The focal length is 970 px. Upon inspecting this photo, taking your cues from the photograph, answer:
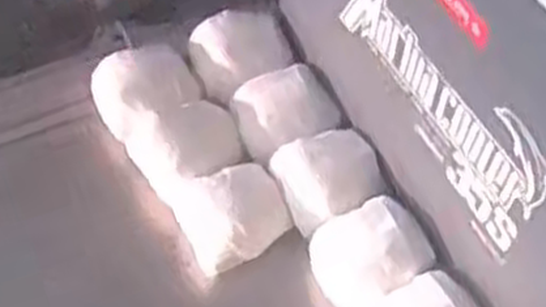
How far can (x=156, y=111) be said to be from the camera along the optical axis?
749mm

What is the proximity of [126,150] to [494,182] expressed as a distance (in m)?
0.320

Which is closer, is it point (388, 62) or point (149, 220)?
point (388, 62)

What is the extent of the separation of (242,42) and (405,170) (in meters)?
0.164

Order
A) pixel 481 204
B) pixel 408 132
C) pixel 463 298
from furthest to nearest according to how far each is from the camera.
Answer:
pixel 408 132 > pixel 463 298 > pixel 481 204

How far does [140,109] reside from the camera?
2.479 ft

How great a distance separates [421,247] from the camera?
0.679 meters

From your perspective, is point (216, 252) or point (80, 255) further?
point (80, 255)

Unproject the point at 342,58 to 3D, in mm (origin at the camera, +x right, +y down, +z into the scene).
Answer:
(53, -71, 735)

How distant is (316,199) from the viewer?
70.8cm

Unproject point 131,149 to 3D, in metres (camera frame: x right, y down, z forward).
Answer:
(-0.110, -0.003, 0.751)

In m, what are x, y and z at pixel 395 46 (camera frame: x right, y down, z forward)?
(0.077, -0.067, 0.617)

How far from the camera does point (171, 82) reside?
0.760 m

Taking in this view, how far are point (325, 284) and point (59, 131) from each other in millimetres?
262

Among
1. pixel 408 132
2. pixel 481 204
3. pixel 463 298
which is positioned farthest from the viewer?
pixel 408 132

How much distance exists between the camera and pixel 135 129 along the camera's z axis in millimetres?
753

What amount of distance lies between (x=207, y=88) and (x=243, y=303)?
7.00 inches

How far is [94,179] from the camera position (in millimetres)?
786

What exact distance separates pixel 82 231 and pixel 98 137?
7.8 centimetres

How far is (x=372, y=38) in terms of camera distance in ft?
2.098

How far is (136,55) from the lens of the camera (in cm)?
77.3

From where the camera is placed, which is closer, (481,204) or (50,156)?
(481,204)

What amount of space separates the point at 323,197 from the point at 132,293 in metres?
0.172
